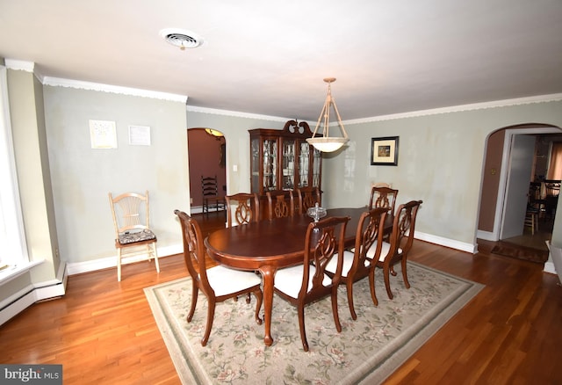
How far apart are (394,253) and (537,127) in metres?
3.52

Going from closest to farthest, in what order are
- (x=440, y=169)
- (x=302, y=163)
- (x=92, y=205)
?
(x=92, y=205)
(x=440, y=169)
(x=302, y=163)

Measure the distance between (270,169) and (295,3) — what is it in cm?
351

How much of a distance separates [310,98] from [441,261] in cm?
286

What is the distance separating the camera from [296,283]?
199 centimetres

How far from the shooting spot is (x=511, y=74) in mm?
2355

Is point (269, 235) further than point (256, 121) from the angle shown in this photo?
No

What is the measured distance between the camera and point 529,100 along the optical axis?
10.6ft

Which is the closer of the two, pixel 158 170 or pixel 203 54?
pixel 203 54

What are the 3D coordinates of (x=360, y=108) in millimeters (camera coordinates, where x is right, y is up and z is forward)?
(1250, 1319, 4082)

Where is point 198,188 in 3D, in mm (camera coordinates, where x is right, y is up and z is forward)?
(-2107, 101, 6660)

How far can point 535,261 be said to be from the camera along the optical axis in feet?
11.8

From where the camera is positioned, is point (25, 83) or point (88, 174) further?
point (88, 174)

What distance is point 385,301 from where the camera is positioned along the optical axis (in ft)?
8.48

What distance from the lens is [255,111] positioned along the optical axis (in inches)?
173

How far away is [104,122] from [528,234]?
23.9 ft

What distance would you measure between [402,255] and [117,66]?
332 cm

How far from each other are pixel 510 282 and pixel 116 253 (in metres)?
4.75

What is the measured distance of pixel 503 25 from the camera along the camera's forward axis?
1496mm

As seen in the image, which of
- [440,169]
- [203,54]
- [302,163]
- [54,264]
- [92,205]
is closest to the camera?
[203,54]

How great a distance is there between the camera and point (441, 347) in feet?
6.46

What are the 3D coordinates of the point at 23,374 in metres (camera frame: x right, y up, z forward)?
(-1.67, -1.18, 1.68)

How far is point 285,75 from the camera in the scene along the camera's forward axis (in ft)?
8.09
